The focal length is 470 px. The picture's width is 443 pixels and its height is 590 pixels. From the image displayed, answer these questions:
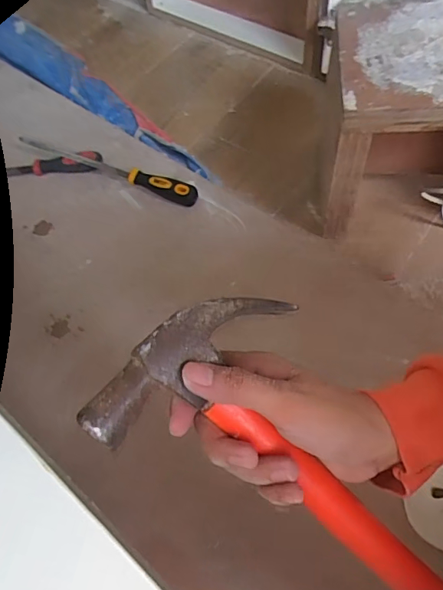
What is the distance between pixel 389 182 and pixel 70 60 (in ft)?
2.147

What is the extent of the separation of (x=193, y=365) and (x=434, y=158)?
556mm

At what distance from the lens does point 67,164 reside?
72.2 cm

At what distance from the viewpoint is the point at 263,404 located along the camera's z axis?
243mm

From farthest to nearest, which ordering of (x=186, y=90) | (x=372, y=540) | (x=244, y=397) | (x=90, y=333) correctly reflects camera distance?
(x=186, y=90) → (x=90, y=333) → (x=372, y=540) → (x=244, y=397)

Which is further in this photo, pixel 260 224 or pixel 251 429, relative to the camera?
pixel 260 224

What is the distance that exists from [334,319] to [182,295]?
0.649 ft

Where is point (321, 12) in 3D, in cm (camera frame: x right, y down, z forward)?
(16.2, -45.6, 76.0)

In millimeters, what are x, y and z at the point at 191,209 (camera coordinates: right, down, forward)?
(-44, -124, 682)

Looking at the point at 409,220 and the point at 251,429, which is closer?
the point at 251,429

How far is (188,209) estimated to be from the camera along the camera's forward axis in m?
0.683

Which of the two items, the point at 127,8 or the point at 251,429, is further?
the point at 127,8

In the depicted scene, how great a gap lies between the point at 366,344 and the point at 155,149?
1.510ft

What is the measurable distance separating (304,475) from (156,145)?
2.114ft

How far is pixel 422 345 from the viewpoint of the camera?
0.568m

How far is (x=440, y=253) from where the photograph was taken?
0.660 meters

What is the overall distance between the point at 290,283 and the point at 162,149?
340 millimetres

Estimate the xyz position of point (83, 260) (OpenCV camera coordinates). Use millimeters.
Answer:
(-193, -48, 658)

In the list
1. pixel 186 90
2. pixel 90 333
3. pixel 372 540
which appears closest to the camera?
pixel 372 540

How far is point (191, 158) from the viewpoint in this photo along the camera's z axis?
0.766 metres

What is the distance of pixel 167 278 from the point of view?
639mm

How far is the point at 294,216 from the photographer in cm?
72.3

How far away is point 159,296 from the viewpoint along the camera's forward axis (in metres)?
0.622
